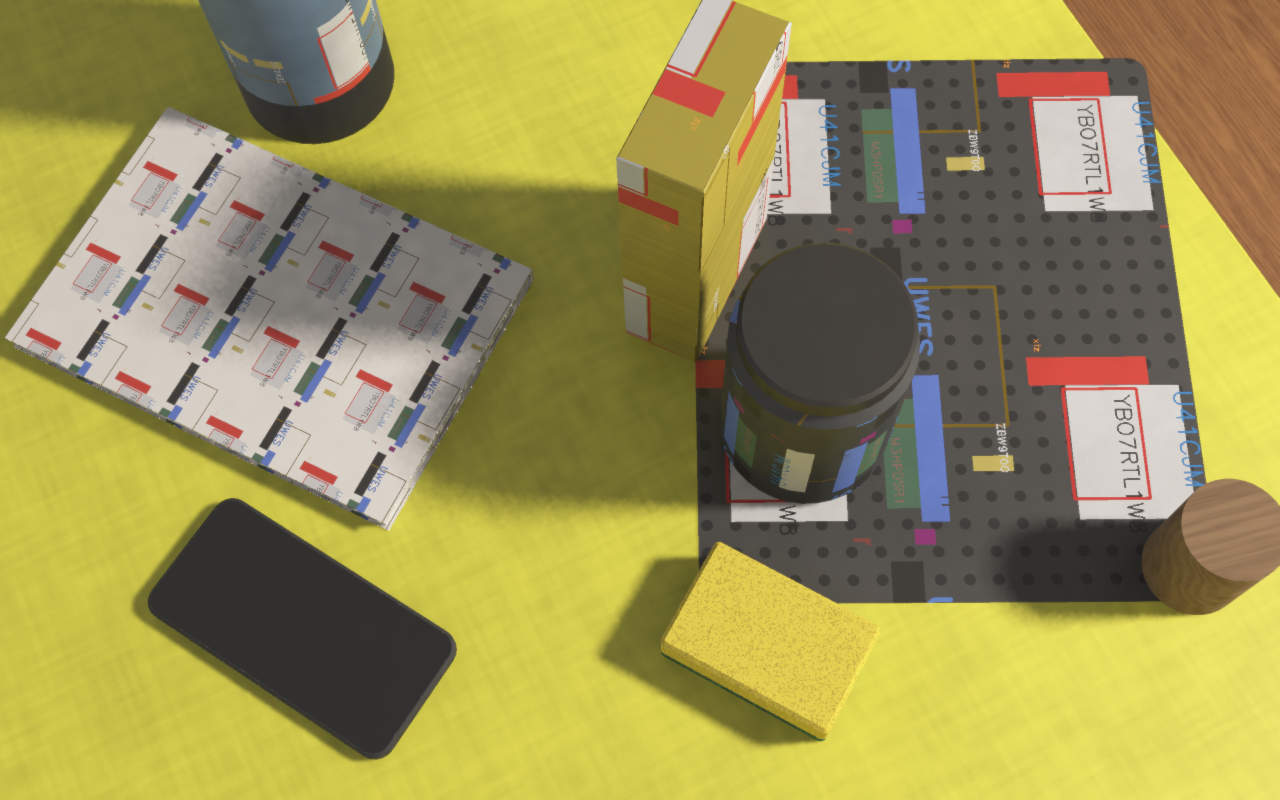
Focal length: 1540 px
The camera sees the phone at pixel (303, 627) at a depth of 0.765 meters.
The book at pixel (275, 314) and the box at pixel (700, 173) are 0.281 meters apart.
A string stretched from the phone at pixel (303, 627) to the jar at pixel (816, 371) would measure 0.288 meters.
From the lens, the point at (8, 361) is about 0.830 meters away.
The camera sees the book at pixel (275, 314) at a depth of 0.823 meters.
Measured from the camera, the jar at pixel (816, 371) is 0.675 meters away.
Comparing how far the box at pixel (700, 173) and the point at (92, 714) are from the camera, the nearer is the box at pixel (700, 173).
